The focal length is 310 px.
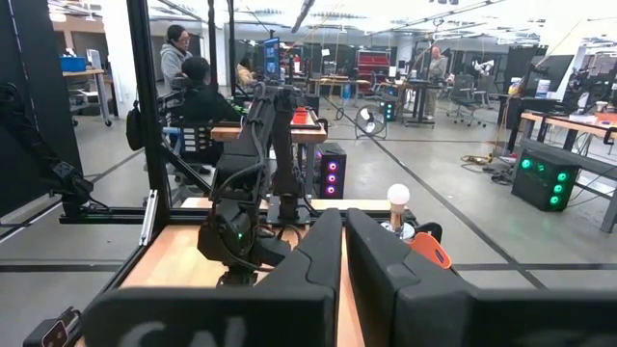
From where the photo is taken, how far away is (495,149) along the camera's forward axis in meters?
4.720

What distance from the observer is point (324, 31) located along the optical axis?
190.12 inches

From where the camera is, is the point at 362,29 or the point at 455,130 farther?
the point at 455,130

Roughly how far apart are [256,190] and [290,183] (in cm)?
35.7

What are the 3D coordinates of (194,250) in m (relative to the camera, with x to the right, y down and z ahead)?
(-0.277, 0.195, 0.780)

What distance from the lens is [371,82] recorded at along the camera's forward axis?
5336mm

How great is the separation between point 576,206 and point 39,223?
511.9 centimetres

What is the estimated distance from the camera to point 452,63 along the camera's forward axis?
5240 mm

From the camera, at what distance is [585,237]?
8.739 feet

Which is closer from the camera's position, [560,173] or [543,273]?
[543,273]

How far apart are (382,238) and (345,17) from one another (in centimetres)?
533.6

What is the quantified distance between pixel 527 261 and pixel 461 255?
0.477 m

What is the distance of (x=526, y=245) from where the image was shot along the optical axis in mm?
2523

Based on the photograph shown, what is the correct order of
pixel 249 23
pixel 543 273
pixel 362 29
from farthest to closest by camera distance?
1. pixel 362 29
2. pixel 249 23
3. pixel 543 273

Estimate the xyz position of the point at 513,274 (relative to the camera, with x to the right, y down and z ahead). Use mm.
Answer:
(1462, 711, 2156)

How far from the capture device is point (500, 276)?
212.9 centimetres

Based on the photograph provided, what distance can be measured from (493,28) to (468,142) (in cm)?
185.1

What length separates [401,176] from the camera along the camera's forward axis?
402.8 centimetres

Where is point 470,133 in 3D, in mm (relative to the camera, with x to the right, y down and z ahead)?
(3042, -717, 5654)

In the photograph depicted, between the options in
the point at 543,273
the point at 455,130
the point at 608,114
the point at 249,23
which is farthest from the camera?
the point at 455,130

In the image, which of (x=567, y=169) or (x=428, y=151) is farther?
(x=428, y=151)

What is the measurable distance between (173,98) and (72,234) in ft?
4.380

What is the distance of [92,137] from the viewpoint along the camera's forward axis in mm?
4950
